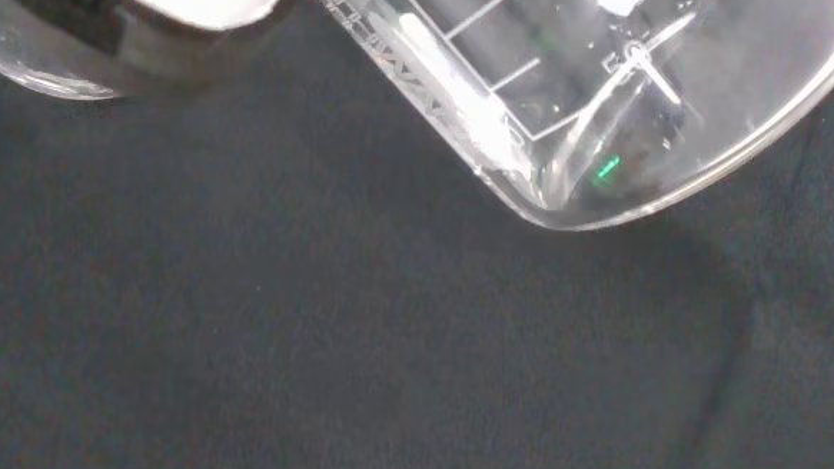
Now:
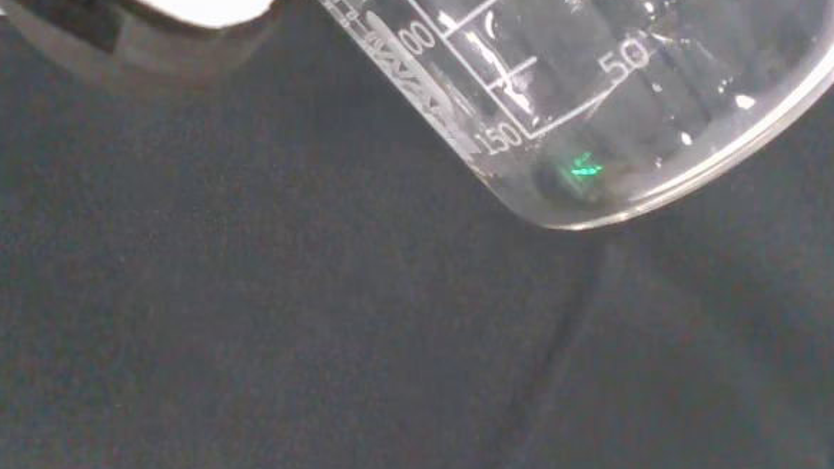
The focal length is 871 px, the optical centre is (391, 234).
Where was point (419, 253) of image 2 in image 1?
[531, 319]
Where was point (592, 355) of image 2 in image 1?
[750, 432]
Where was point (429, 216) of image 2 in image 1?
[539, 279]
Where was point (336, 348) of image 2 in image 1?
[447, 424]
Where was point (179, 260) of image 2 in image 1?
[272, 331]
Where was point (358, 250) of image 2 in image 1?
[462, 317]
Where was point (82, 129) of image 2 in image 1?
[171, 202]
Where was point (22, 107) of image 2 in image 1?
[113, 184]
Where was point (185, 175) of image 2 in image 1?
[275, 243]
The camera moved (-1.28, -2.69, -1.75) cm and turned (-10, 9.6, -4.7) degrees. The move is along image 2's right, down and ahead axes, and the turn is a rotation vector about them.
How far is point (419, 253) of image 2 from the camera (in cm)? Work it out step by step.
Same point in image 1: (531, 319)
Lens distortion: small
Without the rotation = (531, 319) rotated by (10, -9.6, 4.7) degrees = (382, 171)
Parallax in y = 171 - 253 = -82 px
Pixels from centre = 171 - 234 = -63 px
Depth = (focal length * move down - pixels from centre * move ahead) / parallax = (871 * (-2.69) - (-63) * (-1.75)) / (-82) = (-2342.99 - 110.25) / (-82) = -2453.24 / (-82) = 29.9 cm
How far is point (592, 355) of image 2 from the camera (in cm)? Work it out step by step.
Same point in image 1: (750, 432)
Lens distortion: small
Without the rotation = (750, 432) rotated by (10, -9.6, 4.7) degrees = (572, 291)
Parallax in y = 291 - 355 = -64 px
Pixels from centre = 291 - 234 = 57 px
Depth = (focal length * move down - pixels from centre * move ahead) / parallax = (871 * (-2.69) - 57 * (-1.75)) / (-64) = (-2342.99 - (-99.75)) / (-64) = -2243.24 / (-64) = 35.1 cm
